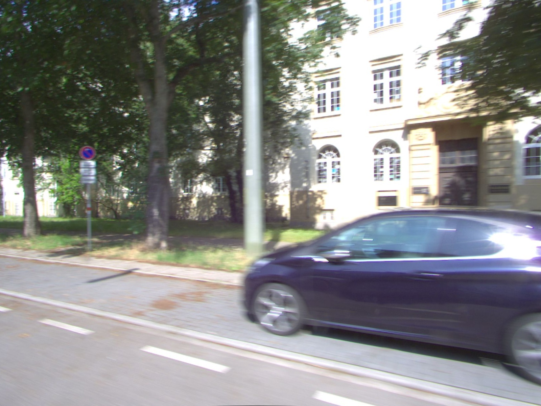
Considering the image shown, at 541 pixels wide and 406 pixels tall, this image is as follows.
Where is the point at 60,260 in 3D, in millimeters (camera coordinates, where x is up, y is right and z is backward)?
(-1528, -5866, -8922)

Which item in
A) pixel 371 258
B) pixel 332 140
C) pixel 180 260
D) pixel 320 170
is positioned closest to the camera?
pixel 371 258

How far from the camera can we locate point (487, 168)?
16.2m

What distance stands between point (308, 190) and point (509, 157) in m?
9.73

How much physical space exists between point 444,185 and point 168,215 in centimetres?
1431

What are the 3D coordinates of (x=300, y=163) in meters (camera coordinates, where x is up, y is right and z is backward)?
(2.35, 1.84, -20.65)

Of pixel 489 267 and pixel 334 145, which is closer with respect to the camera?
pixel 489 267

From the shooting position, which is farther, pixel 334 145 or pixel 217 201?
pixel 217 201

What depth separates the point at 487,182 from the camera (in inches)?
637

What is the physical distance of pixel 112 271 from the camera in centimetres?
767

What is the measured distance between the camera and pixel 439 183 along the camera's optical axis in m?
17.8

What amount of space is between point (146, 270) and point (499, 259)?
6.70 metres

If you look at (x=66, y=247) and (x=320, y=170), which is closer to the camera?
(x=66, y=247)

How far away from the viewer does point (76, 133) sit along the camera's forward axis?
1613 cm

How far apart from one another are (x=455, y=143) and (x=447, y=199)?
2.77m

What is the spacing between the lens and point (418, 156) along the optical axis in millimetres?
17382

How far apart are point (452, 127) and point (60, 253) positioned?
59.3 ft

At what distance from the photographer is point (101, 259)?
356 inches

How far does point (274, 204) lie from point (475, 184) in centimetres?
1524

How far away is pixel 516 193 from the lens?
15.8m

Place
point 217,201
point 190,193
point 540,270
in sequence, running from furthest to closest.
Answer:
point 190,193
point 217,201
point 540,270

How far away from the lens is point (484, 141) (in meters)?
16.6

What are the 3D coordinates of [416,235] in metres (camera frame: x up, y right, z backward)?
(-0.32, 1.47, -3.43)
